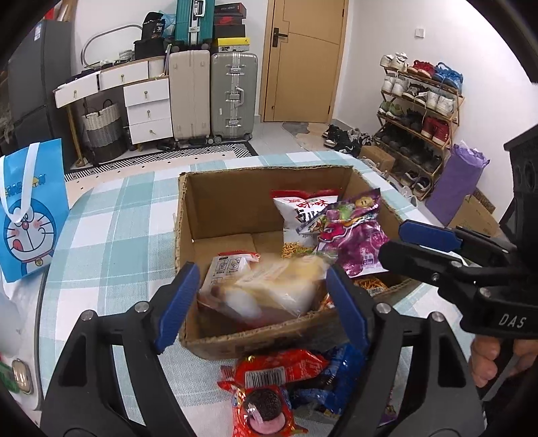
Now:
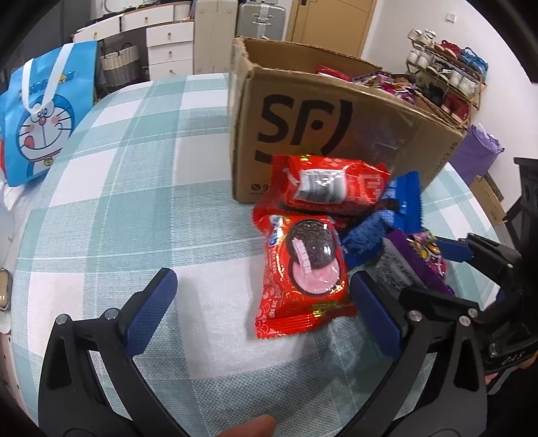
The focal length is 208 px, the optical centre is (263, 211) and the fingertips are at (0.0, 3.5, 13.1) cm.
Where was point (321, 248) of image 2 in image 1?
[270, 408]
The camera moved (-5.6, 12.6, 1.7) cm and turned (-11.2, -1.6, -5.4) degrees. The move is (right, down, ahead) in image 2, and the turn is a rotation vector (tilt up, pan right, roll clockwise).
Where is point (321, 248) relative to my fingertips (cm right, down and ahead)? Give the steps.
Match in image 1: (270, 408)
Lens distortion: too large to triangulate
Depth ≈ 11.4 cm
Right of the camera = (x - centre x) × depth / focal length = (321 - 263) × 11.4 / 208 = 3.2 cm
Down from the camera = (y - centre y) × depth / focal length = (248 - 211) × 11.4 / 208 = 2.0 cm
From the fingertips = (right, down, depth) - fingertips = (3.2, 2.0, 11.4) - (0.0, 3.5, 13.1) = (3.2, -1.5, -1.7) cm
Is that point where the fingertips would close? maybe
